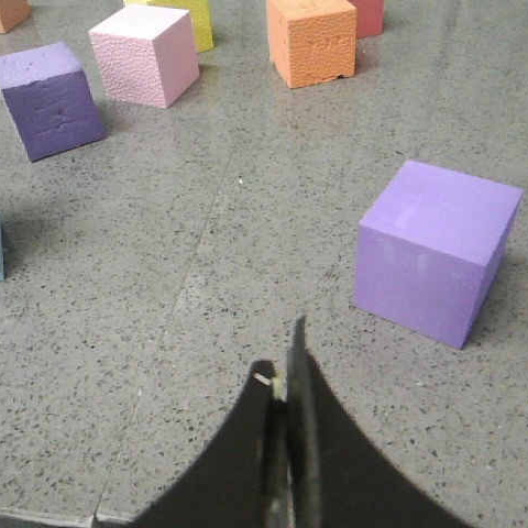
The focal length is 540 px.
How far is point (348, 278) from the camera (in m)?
0.31
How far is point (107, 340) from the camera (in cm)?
28.6
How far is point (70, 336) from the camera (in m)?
0.29
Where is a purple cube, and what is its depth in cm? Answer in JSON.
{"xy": [433, 233], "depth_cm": 24.4}
